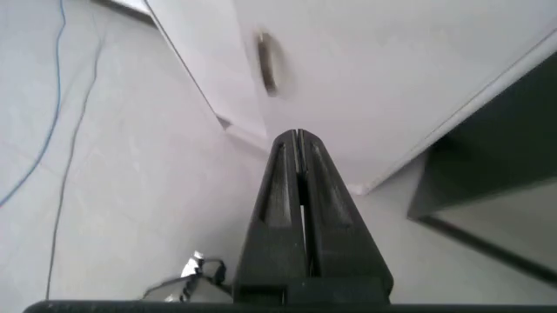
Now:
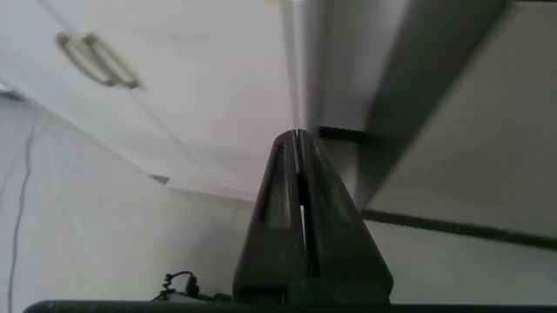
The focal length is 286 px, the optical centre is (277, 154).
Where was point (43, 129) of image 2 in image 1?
[116, 38]
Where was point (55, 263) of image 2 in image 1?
[104, 174]
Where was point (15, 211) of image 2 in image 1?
[76, 113]
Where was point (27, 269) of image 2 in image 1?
[79, 171]
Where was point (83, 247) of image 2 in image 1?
[134, 166]
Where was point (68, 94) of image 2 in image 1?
[202, 17]
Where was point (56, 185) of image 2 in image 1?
[118, 99]
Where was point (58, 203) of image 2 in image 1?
[118, 117]
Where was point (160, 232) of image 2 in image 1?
[211, 175]
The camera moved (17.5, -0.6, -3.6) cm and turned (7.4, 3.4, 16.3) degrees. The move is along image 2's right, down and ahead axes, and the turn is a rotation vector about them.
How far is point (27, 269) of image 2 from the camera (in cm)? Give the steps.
Same point in image 1: (79, 171)
Lens distortion: small
With the camera's turn undone = (79, 171) rotated by (-7.4, -3.4, -16.3) degrees = (66, 272)
Disparity in x = 66 - 27 = 39 px
Pixels from centre = 66 - 277 = -211 px
Depth = (focal length · move right - pixels from centre · move ahead) / disparity = (286 · 17.5 - (-211) · (-3.6)) / 39 = (5005 - 759.6) / 39 = 4245.4 / 39 = 108.9 cm
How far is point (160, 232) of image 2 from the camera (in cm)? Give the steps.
Same point in image 1: (211, 175)
Lens distortion: small
With the camera's turn undone = (211, 175) rotated by (-7.4, -3.4, -16.3) degrees = (206, 234)
Disparity in x = 206 - 160 = 46 px
Pixels from centre = 206 - 277 = -71 px
Depth = (focal length · move right - pixels from centre · move ahead) / disparity = (286 · 17.5 - (-71) · (-3.6)) / 46 = (5005 - 255.6) / 46 = 4749.4 / 46 = 103.2 cm
